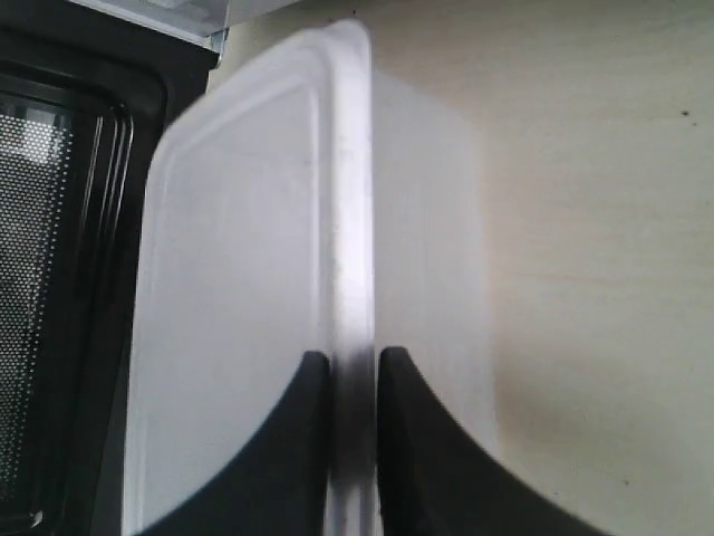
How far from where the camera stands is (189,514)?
0.063 meters

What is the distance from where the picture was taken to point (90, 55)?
0.937 feet

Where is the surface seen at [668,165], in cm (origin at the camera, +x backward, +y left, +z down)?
(-13.4, -7.6, -1.9)

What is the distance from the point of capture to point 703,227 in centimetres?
12.6

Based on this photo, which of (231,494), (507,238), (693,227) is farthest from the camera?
(507,238)

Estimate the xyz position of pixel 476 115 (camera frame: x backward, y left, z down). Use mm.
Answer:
(-186, -41, -44)

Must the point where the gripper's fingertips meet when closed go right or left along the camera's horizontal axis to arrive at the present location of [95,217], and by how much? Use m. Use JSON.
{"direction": "left", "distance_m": 0.143}

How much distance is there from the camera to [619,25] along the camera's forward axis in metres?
0.148

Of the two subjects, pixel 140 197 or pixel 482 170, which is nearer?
pixel 482 170

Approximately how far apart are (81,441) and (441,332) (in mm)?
247

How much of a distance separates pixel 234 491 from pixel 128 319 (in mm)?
282

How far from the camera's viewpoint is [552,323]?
0.504 feet

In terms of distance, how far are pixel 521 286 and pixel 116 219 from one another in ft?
0.770

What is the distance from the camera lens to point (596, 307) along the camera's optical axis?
5.67 inches

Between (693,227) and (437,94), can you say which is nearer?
(693,227)

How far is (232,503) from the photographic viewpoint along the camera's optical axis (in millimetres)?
65

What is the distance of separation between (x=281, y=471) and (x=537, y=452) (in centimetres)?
10.4

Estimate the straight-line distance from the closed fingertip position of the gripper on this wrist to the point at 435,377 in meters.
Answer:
0.073

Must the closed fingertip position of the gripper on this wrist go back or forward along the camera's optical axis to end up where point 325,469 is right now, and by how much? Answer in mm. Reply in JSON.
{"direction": "back", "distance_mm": 25}

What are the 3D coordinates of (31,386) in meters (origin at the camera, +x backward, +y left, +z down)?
(-0.305, 0.178, 0.078)

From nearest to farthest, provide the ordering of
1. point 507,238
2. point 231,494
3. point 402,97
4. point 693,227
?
1. point 231,494
2. point 693,227
3. point 507,238
4. point 402,97

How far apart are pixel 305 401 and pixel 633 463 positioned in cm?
8.8

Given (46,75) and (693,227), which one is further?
(46,75)

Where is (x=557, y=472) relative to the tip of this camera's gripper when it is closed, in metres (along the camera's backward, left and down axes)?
(-0.027, -0.054, 0.029)

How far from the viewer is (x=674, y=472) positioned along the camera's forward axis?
0.125 meters

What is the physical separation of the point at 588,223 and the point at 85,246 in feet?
0.866

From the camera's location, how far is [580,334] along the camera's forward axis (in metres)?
0.147
